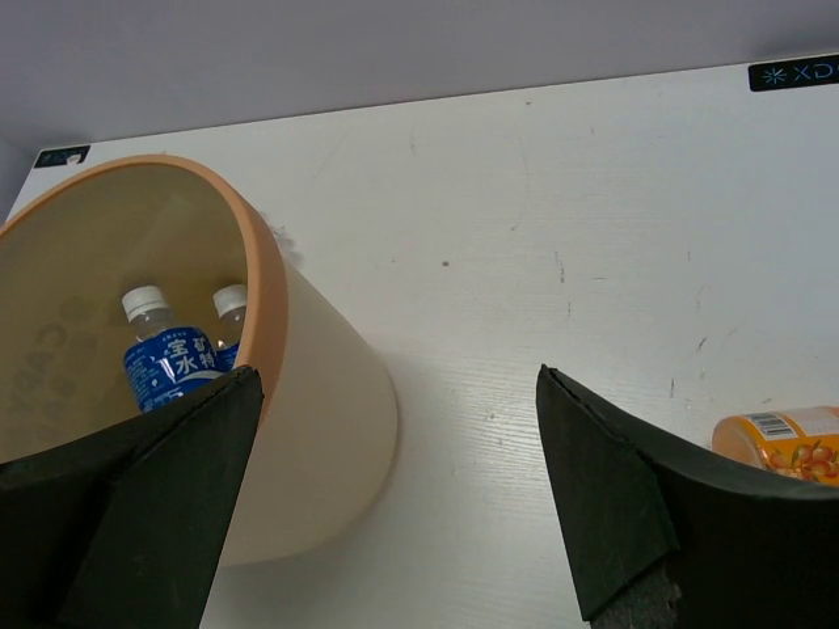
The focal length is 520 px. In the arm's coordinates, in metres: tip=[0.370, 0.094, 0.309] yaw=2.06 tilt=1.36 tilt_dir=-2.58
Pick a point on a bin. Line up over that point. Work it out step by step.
Bin: pixel (328, 433)
Where the gripper would land: (528, 502)
Error right in the image ≈ -0.101 m
Error up in the image ≈ 0.028 m
Image right, in the arm's axes = (cos(yaw), sin(yaw)) = (cos(2.06), sin(2.06)) = (-0.470, 0.883)
Image up, in the arm's axes = (-sin(yaw), cos(yaw)) = (-0.883, -0.470)
Move = error right · image right + error up · image up = -0.101 · (-0.470, 0.883) + 0.028 · (-0.883, -0.470) = (0.023, -0.102) m
Target = tip + move = (0.370, 0.094) + (0.023, -0.102) = (0.393, -0.008) m
Distance to move = √(0.023² + (-0.102)²) = 0.105 m
Lined up before the move (within 0.02 m)? 0.105 ≥ 0.02, so no
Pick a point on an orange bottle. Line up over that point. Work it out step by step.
Orange bottle: pixel (780, 443)
Where the gripper would land: (528, 502)
Error right in the image ≈ 0.160 m
Error up in the image ≈ 0.019 m
Image right, in the arm's axes = (cos(yaw), sin(yaw)) = (cos(2.06), sin(2.06)) = (-0.470, 0.883)
Image up, in the arm's axes = (-sin(yaw), cos(yaw)) = (-0.883, -0.470)
Move = error right · image right + error up · image up = 0.160 · (-0.470, 0.883) + 0.019 · (-0.883, -0.470) = (-0.092, 0.132) m
Target = tip + move = (0.370, 0.094) + (-0.092, 0.132) = (0.278, 0.226) m
Distance to move = √((-0.092)² + 0.132²) = 0.161 m
Lined up before the move (within 0.02 m)? 0.161 ≥ 0.02, so no
